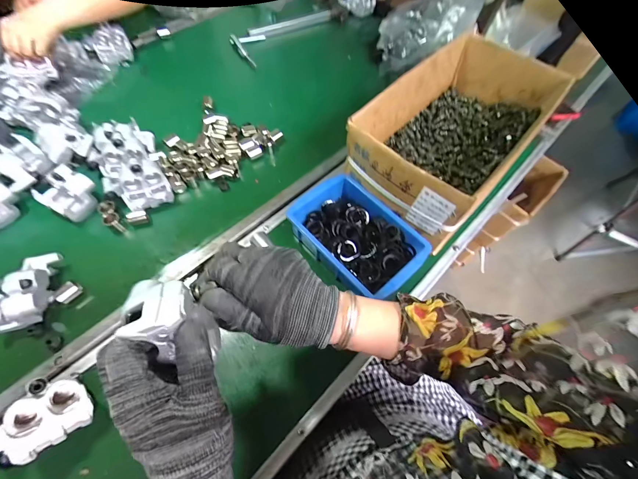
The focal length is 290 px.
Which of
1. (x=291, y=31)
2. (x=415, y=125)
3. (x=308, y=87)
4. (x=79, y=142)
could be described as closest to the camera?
(x=79, y=142)

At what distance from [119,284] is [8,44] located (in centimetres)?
54.2

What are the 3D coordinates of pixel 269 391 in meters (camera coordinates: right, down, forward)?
(-0.067, 0.205, 0.387)

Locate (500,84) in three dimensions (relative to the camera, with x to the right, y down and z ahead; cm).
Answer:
(38.1, -32.5, 60.2)

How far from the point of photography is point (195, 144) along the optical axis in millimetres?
568

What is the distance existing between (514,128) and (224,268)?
2.020 ft

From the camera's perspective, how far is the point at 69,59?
666 mm

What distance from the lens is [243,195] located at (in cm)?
54.8

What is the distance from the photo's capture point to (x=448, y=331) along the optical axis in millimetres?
291

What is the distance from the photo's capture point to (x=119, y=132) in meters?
0.515

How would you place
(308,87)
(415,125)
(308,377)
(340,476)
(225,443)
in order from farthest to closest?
(308,87) → (415,125) → (308,377) → (340,476) → (225,443)

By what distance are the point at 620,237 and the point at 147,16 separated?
1881mm

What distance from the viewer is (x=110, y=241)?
1.559ft

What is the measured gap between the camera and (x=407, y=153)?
22.88 inches

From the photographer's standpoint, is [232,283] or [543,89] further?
[543,89]

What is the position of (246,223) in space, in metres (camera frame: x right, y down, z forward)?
(-0.127, -0.029, 0.505)

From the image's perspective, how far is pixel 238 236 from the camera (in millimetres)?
494

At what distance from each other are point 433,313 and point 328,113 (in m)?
0.509

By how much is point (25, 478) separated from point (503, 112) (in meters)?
0.957

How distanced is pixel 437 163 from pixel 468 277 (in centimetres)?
91.6

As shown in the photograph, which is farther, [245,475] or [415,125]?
[415,125]

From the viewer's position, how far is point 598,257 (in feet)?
3.539
